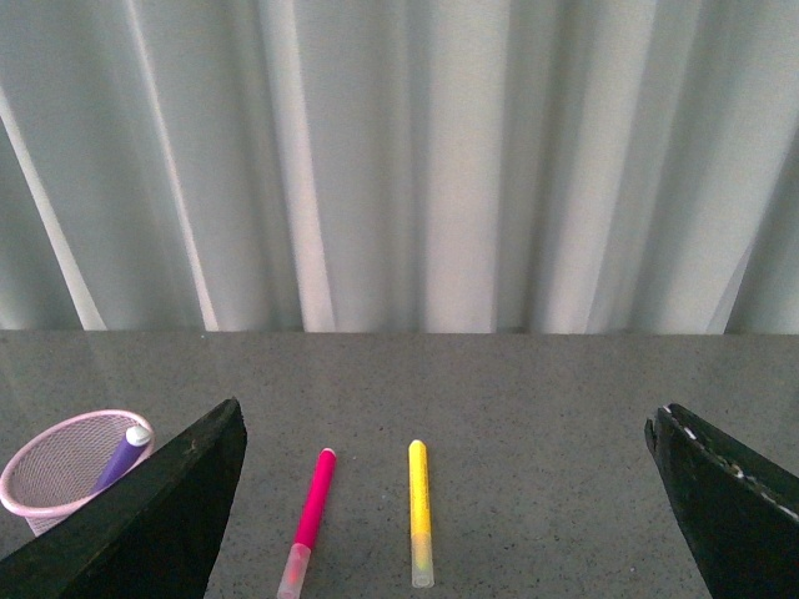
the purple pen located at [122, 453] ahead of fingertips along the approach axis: 16cm.
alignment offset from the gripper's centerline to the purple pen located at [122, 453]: Left 20cm / down 19cm.
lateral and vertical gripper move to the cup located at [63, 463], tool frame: Left 26cm / down 21cm.
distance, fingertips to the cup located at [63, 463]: 38cm.
